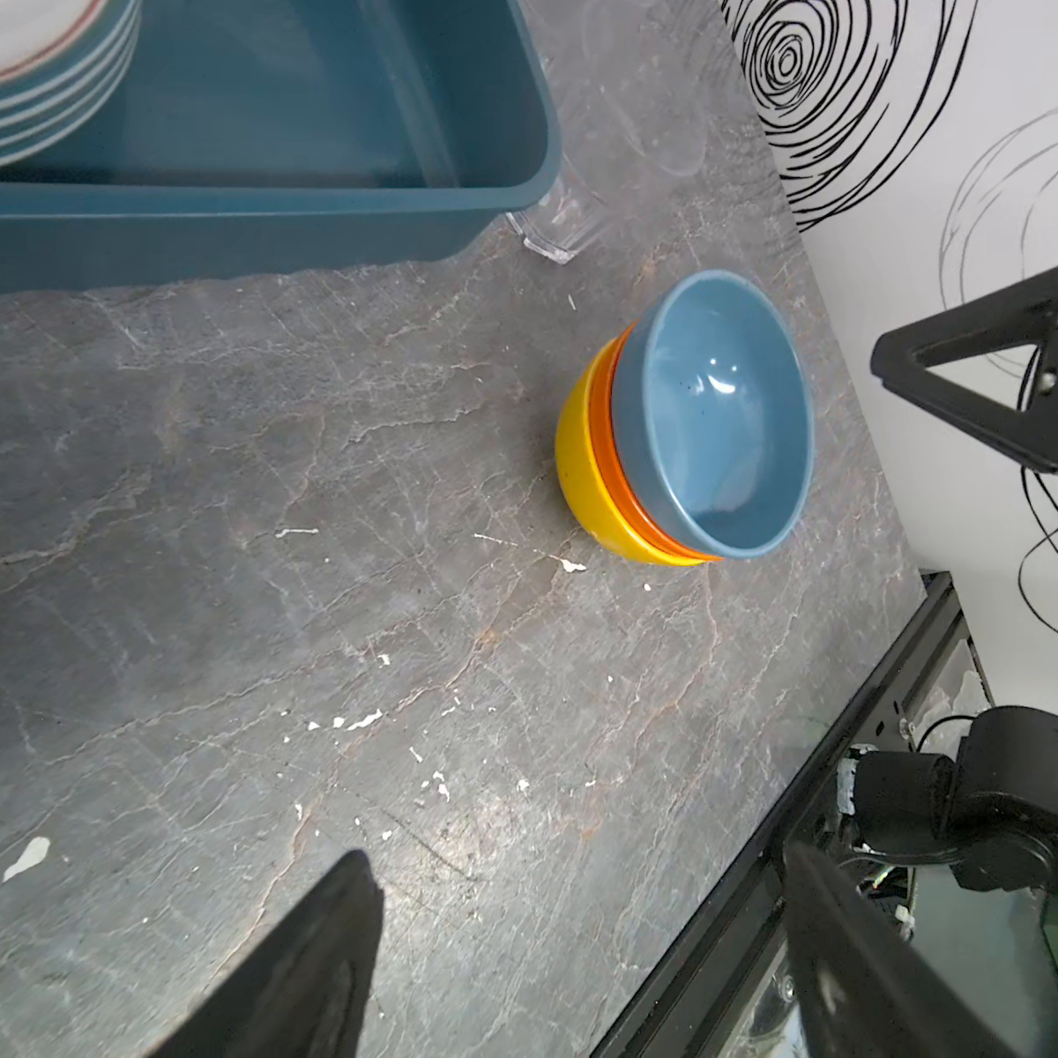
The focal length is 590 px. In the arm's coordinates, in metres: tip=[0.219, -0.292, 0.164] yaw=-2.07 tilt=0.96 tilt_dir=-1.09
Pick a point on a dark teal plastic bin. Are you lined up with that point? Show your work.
Dark teal plastic bin: at (305, 134)
Going straight down, the gripper lands at: (301, 793)
Gap right in the picture ≈ -0.032 m
Gap up in the picture ≈ 0.257 m
Picture right, in the arm's axes = (cos(yaw), sin(yaw)) = (cos(-2.07), sin(-2.07)) = (-0.479, -0.878)
Picture up, in the arm's axes = (-sin(yaw), cos(yaw)) = (0.878, -0.479)
Move = gap right × picture right + gap up × picture up = -0.032 × (-0.479, -0.878) + 0.257 × (0.878, -0.479) = (0.241, -0.095) m
Goal = tip + move = (0.219, -0.292) + (0.241, -0.095) = (0.460, -0.387) m
Length of the move = √(0.241² + (-0.095)²) = 0.259 m
Lined up (within 0.02 m)? 0.259 ≥ 0.02, so no
